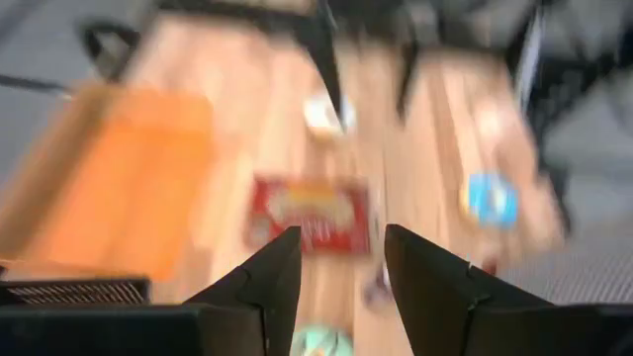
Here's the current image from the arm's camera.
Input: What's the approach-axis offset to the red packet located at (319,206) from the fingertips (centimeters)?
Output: 30.1 cm
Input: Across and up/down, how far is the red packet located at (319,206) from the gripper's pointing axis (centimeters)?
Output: left by 0.9 cm; down by 12.5 cm
